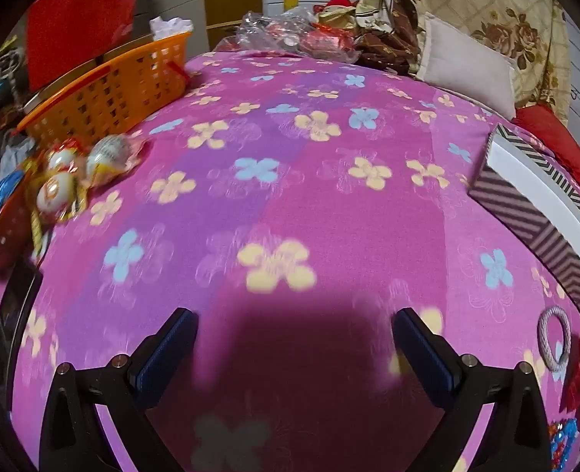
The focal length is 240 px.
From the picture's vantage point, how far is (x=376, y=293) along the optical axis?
124 mm

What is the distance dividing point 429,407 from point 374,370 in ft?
0.14

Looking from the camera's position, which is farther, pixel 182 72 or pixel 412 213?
pixel 182 72

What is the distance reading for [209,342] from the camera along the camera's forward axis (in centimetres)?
10.9

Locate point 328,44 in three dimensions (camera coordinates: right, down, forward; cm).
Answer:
(11.0, -57.6, 53.0)

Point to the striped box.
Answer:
[540,211]

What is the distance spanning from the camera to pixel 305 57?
44.7 cm

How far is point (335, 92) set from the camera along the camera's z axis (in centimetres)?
29.2

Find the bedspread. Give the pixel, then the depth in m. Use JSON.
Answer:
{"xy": [294, 157], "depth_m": 0.191}

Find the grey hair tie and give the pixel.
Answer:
(555, 342)

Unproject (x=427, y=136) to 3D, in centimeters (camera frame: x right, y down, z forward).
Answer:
(15.8, -11.6, 22.3)

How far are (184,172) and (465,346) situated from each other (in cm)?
24.4

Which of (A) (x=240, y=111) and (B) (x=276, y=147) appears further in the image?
(A) (x=240, y=111)

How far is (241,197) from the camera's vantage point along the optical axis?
16.6 centimetres

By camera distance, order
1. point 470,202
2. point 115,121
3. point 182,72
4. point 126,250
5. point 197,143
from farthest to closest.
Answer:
point 182,72
point 115,121
point 197,143
point 470,202
point 126,250

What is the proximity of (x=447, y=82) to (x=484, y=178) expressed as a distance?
656 millimetres

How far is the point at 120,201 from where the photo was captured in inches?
6.71

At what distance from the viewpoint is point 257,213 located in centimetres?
15.8

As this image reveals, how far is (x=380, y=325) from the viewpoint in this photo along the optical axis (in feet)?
0.37

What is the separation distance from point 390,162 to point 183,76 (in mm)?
361
